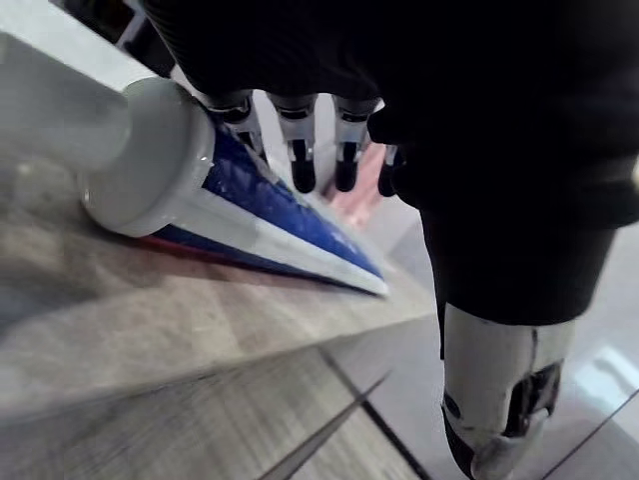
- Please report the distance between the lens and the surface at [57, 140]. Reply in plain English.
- 7.6 cm.
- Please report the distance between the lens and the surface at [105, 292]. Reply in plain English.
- 8.1 cm.
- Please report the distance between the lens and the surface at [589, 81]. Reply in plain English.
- 4.9 cm.
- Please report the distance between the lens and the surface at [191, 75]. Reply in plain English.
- 9.0 cm.
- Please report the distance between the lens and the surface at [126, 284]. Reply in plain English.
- 8.9 cm.
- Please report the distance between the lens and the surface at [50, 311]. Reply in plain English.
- 6.7 cm.
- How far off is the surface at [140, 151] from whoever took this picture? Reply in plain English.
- Somewhere near 8.7 cm.
